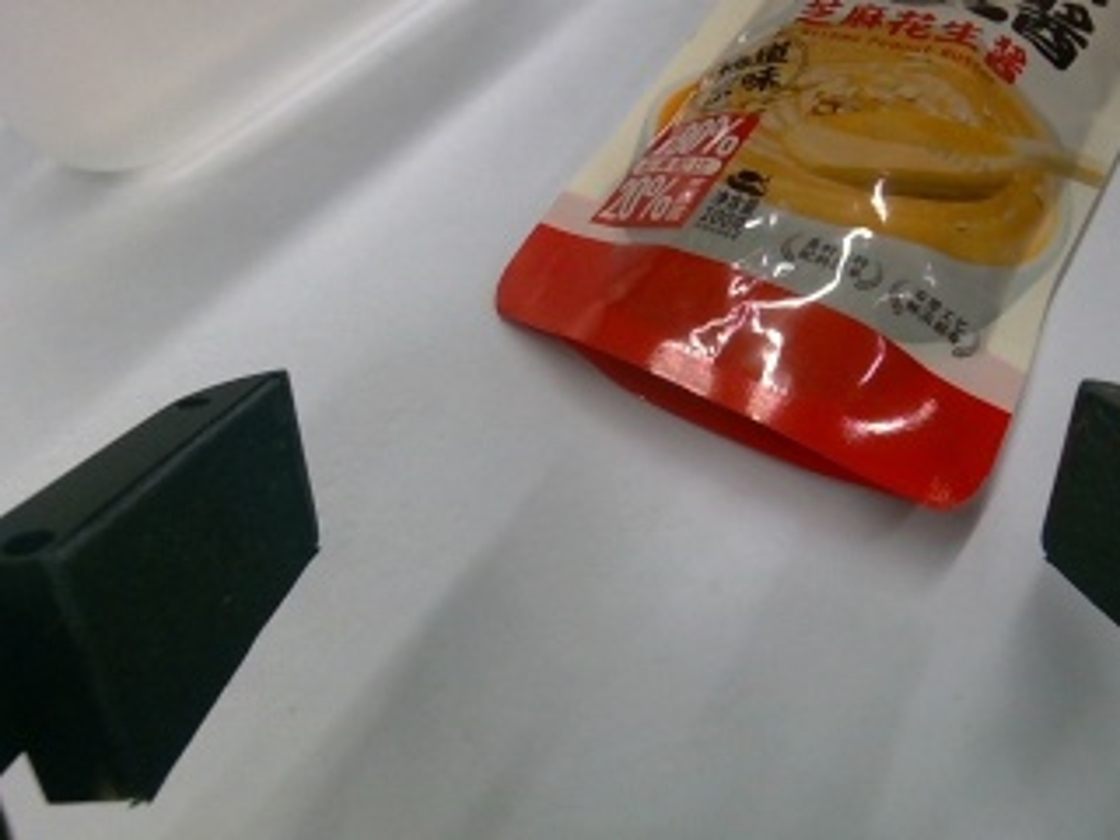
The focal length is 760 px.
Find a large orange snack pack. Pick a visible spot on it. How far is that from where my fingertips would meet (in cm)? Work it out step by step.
Where the fingertips would meet: pixel (694, 433), depth ≈ 11.2 cm
Large orange snack pack: pixel (799, 250), depth ≈ 12.3 cm
Ahead = object depth − fingertip depth = 12.3 − 11.2 = 1.1 cm
Right of the fingertips ≈ 1.8 cm
Down from the fingertips ≈ -3.0 cm
Straight-line distance = √(ahead² + right² + down²) = √(1.1² + 1.8² + (-3.0)²) = 3.7 cm
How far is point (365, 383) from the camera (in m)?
0.142
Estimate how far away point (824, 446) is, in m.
0.114
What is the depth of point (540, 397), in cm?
13.7
